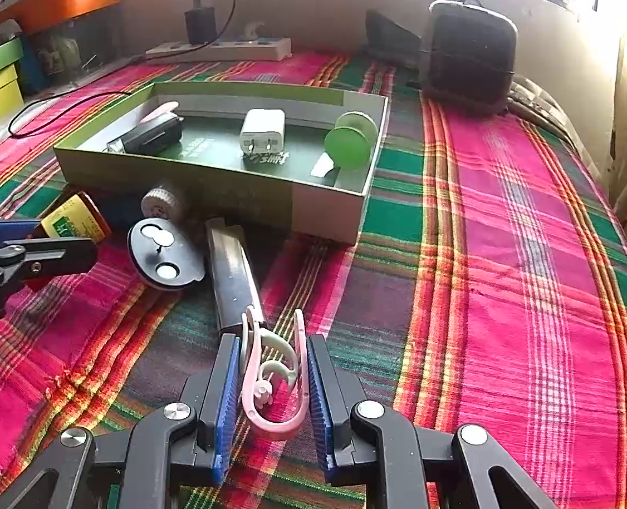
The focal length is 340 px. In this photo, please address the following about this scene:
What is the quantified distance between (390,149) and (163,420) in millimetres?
263

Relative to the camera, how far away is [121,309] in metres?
0.15

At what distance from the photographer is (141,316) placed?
153mm

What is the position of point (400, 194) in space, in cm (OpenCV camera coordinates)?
(6.1, -4.1, 23.1)

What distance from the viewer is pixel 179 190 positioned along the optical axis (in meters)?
0.19

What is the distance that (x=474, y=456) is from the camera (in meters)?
0.06

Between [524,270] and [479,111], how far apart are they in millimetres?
269

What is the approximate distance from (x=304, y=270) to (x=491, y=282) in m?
0.11

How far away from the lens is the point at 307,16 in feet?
1.65

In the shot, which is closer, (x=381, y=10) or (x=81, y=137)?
(x=81, y=137)

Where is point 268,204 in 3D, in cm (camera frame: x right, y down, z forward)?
(-2.5, -2.8, 19.0)

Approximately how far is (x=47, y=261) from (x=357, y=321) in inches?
5.76

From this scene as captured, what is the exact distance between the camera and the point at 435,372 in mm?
142

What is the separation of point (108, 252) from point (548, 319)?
0.869 ft

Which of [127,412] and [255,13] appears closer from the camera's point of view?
[127,412]

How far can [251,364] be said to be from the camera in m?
0.11

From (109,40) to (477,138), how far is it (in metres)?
0.74

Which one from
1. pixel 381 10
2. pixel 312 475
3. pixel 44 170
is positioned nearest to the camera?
pixel 312 475

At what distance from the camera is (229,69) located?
0.44 m

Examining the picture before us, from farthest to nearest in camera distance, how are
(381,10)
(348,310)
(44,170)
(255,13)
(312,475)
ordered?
(255,13), (381,10), (44,170), (348,310), (312,475)

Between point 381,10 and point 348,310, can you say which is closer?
point 348,310

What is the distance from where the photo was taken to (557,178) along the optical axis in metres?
0.28

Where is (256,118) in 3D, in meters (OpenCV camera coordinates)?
(-0.043, -0.109, 0.256)
